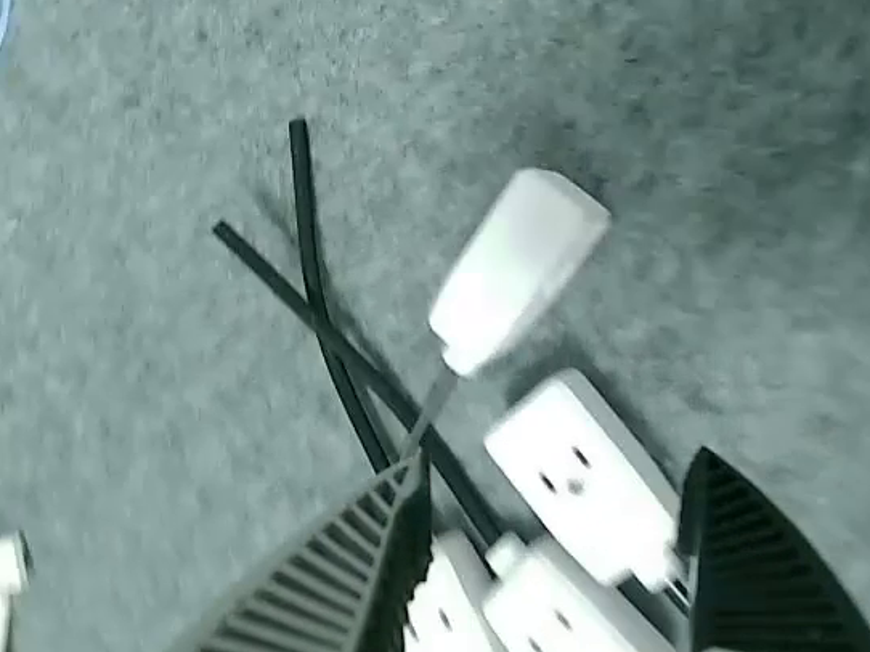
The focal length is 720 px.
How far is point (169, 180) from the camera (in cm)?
24.3
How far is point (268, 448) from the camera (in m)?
0.25
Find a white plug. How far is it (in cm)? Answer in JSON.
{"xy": [517, 267], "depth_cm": 19.3}
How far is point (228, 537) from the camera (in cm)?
26.0
